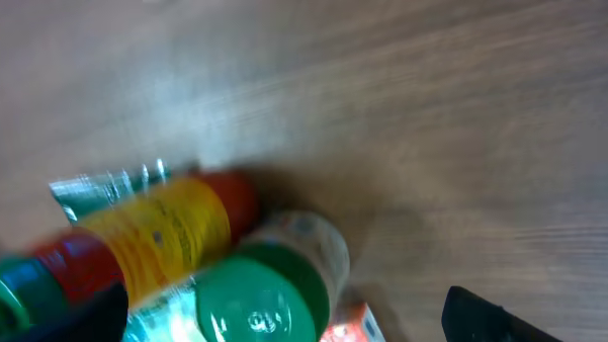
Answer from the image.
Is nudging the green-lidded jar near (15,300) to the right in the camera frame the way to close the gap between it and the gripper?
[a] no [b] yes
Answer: b
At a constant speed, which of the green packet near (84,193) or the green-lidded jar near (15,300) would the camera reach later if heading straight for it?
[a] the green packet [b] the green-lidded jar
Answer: a
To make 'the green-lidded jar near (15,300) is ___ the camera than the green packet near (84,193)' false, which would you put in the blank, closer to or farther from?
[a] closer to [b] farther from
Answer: b
